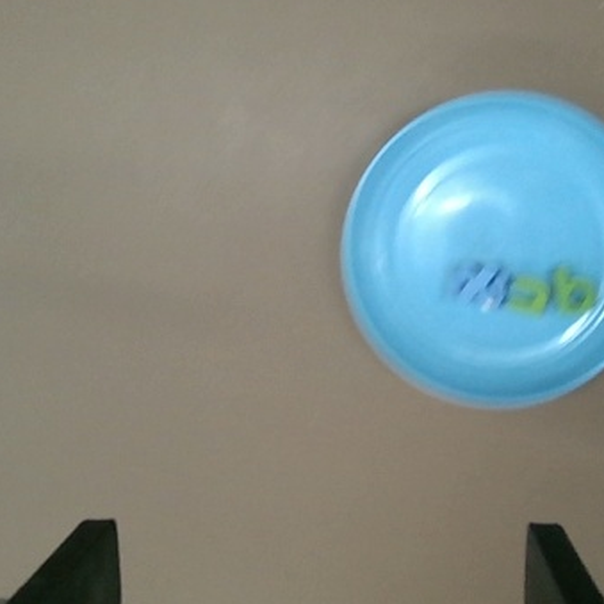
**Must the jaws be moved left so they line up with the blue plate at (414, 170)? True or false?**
False.

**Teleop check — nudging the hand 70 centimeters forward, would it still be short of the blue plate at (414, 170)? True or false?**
False.

